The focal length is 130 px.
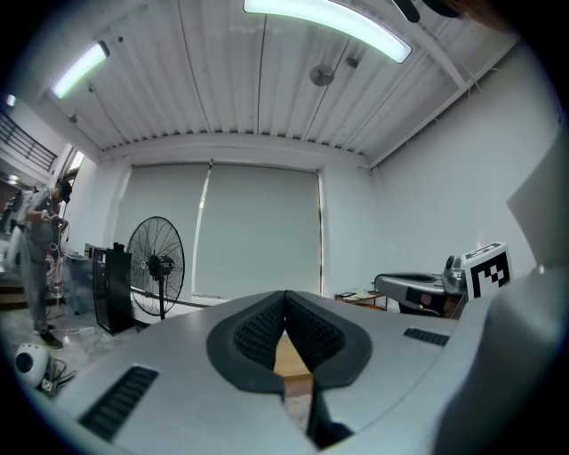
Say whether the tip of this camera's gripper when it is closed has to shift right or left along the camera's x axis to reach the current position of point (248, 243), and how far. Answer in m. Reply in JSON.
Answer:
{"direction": "left", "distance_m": 0.558}

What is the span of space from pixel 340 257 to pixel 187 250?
2381 millimetres

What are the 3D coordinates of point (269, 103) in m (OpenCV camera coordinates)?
(-0.209, -1.683, 1.512)

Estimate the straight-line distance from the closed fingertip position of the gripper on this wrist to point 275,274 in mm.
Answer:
1998

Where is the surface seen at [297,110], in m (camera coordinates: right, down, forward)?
(0.185, -1.655, 1.628)

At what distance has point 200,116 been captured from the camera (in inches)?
61.72

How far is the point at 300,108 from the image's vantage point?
5.239 feet

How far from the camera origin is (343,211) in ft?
7.187

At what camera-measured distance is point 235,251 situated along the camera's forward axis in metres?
1.925

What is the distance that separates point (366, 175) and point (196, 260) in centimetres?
356.4

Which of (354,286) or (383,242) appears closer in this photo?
(354,286)

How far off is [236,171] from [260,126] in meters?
0.860

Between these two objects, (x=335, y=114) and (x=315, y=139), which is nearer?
(x=335, y=114)

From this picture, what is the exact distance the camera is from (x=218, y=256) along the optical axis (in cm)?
185.4

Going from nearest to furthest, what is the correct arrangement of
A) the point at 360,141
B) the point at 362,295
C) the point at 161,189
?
the point at 362,295
the point at 161,189
the point at 360,141

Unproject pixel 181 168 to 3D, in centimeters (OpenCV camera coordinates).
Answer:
(-189.0, -101.3, 202.1)

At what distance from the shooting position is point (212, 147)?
1.961 meters

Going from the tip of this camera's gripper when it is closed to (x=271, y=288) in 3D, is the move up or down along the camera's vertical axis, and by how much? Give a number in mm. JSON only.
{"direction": "down", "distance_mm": 929}

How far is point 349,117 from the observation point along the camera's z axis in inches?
65.46

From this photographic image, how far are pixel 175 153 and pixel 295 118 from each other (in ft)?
7.116

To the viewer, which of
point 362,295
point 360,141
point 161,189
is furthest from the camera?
point 360,141

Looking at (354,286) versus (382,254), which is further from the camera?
(382,254)

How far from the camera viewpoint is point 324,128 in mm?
1939

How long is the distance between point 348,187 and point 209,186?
2.467 metres

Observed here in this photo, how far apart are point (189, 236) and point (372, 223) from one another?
3.173 meters

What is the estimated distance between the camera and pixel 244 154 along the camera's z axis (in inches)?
84.28

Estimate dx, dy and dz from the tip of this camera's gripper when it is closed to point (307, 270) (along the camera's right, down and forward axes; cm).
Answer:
(35.2, 70.7, 197.0)
